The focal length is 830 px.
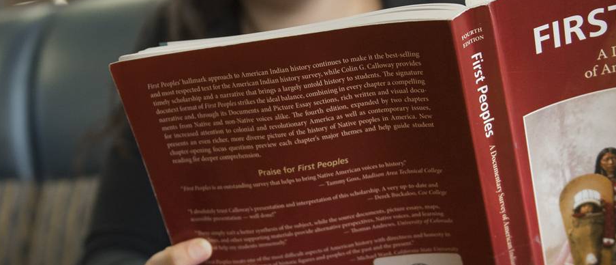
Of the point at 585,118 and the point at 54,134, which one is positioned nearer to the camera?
the point at 585,118

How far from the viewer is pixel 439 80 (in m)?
0.60

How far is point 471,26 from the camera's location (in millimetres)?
594

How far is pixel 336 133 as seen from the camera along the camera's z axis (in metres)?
0.63

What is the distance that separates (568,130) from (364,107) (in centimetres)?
16

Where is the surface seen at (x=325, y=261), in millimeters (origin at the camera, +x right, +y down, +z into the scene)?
(14, 103, 675)

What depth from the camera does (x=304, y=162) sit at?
0.64 metres

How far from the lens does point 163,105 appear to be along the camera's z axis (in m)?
0.63

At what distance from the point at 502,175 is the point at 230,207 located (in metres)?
0.21

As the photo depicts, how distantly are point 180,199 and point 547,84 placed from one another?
0.30 metres

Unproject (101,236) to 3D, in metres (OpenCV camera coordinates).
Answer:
(-0.28, 0.14, 1.12)

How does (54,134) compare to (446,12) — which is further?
(54,134)

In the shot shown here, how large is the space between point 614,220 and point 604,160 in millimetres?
53

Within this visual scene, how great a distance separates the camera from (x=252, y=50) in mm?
602

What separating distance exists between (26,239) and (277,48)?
1.40 metres

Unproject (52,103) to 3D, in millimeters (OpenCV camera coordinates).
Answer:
(-572, -65, 1859)

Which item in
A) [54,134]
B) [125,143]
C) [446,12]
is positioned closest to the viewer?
[446,12]

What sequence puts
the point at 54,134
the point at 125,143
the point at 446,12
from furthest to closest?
the point at 54,134, the point at 125,143, the point at 446,12

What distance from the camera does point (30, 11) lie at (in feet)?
6.69

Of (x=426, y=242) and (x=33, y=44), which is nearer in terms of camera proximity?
(x=426, y=242)

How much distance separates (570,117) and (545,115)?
0.02 metres

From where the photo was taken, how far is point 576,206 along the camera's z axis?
670 mm

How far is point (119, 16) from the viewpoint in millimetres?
1875
